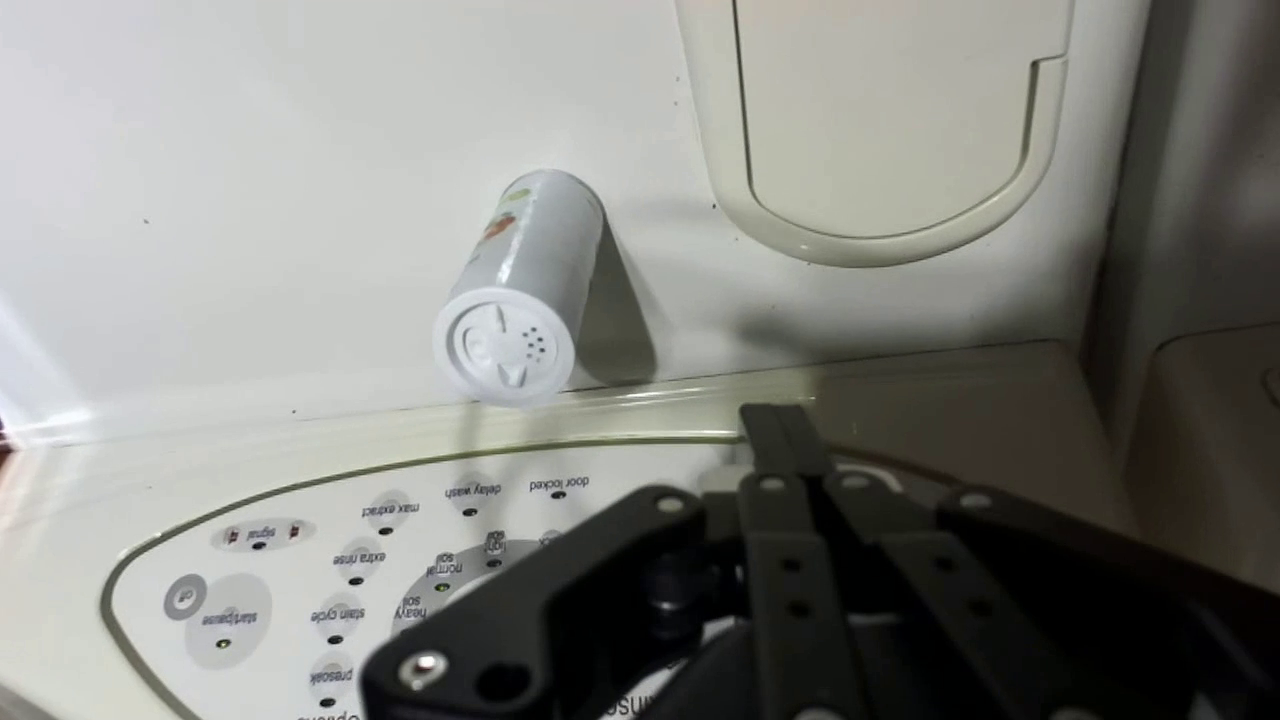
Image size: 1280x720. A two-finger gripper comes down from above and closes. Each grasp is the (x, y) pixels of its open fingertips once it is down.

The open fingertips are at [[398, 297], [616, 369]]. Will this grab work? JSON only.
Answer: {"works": true}

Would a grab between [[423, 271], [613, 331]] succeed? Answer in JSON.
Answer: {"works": true}

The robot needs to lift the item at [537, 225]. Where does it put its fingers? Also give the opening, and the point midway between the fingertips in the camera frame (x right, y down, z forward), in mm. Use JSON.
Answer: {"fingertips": [[425, 262], [614, 330]], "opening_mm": 62, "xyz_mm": [-38, -21, 232]}

